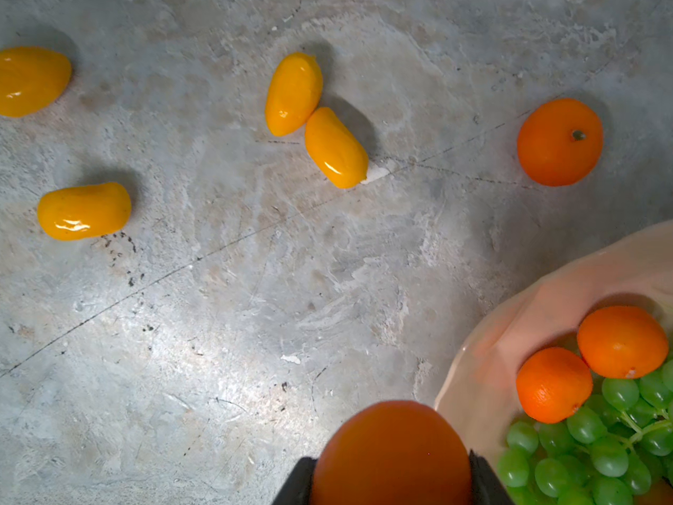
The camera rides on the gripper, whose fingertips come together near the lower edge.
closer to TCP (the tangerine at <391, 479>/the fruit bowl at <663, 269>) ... The tangerine
